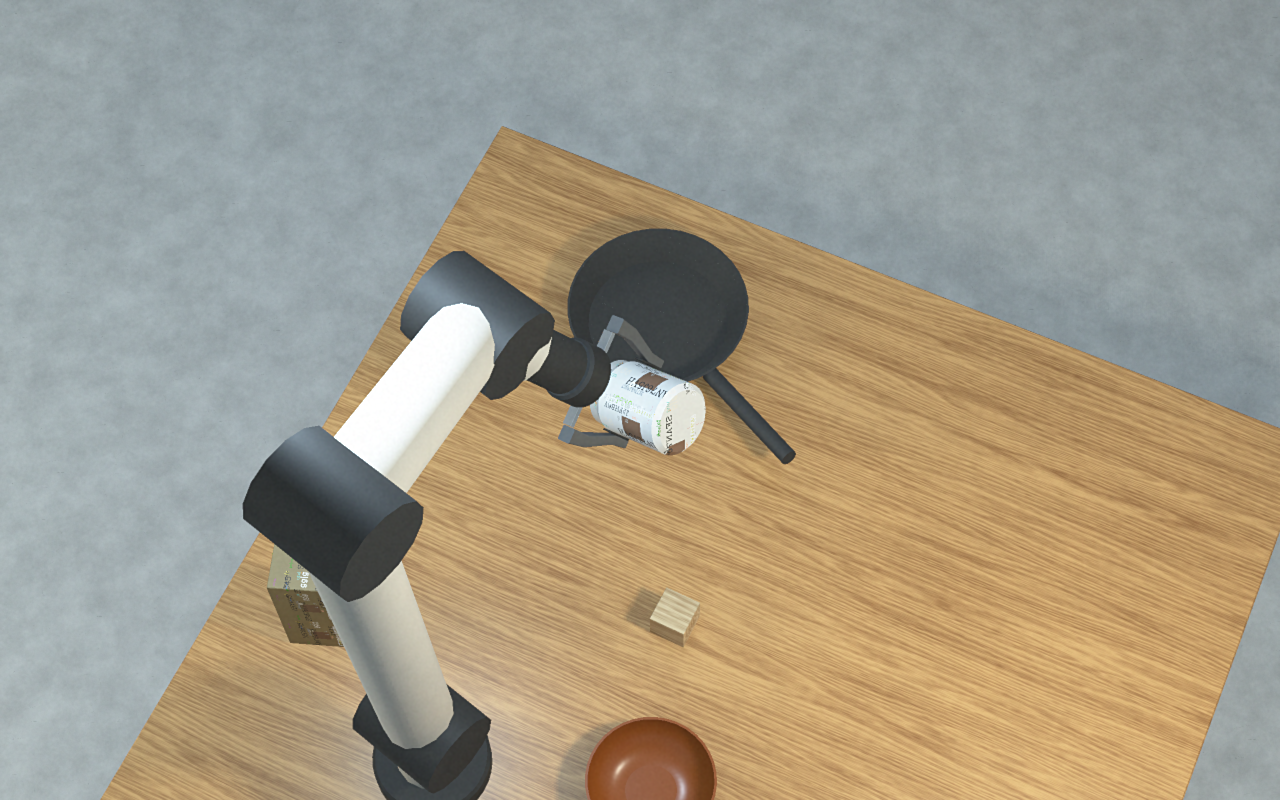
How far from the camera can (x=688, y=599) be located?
2.65 metres

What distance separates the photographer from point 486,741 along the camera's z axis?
2581 millimetres

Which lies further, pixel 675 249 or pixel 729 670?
pixel 675 249

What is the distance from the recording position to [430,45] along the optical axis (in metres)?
3.98

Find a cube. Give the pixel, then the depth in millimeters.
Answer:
[674,617], 2639 millimeters

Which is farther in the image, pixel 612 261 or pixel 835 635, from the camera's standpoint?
pixel 612 261

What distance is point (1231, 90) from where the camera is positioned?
3.92m

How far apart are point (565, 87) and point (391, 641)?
78.79 inches

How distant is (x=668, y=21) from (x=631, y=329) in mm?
1745

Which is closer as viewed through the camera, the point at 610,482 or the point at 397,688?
the point at 397,688

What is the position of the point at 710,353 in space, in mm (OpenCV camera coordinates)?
(93, -62, 2855)

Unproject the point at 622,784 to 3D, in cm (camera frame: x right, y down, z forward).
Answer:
(-2.1, 46.1, 258.6)

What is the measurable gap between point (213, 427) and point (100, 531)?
0.25 meters

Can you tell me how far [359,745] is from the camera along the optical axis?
2616 mm

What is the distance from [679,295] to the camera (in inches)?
114.01

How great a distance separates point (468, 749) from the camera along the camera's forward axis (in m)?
2.47

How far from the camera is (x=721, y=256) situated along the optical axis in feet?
9.45

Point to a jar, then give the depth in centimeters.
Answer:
[651,407], 238.0 centimeters

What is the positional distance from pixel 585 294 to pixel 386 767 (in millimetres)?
697
